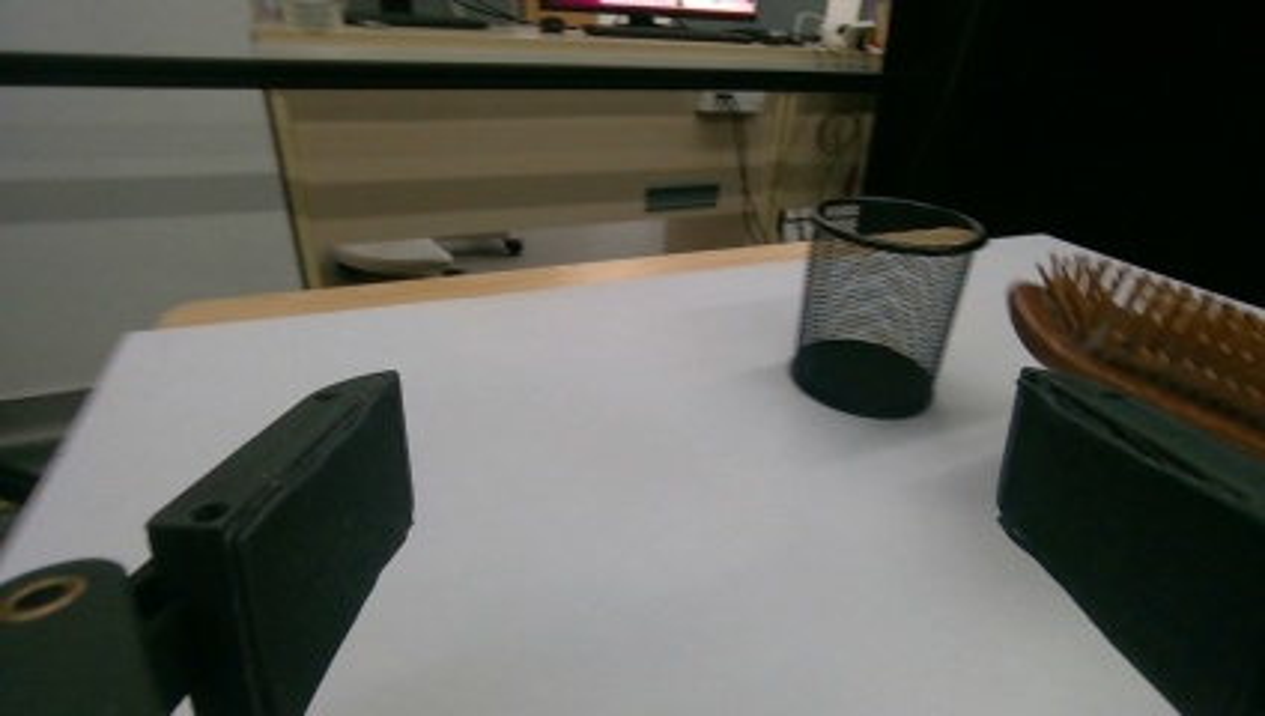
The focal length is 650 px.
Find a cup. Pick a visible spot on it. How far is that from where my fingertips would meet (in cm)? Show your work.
Where the fingertips would meet: pixel (693, 395), depth: about 11.2 cm
Cup: pixel (893, 246), depth: about 30.1 cm
Forward = object depth - fingertip depth = 30.1 - 11.2 = 18.9 cm
Right of the fingertips: about 11.2 cm
Down from the fingertips: about -5.8 cm
Straight-line distance = sqrt(forward^2 + right^2 + down^2) = sqrt(18.9^2 + 11.2^2 + (-5.8)^2) = 22.7 cm
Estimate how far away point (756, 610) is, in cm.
23.0
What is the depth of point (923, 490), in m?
0.294
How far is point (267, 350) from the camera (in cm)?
37.4
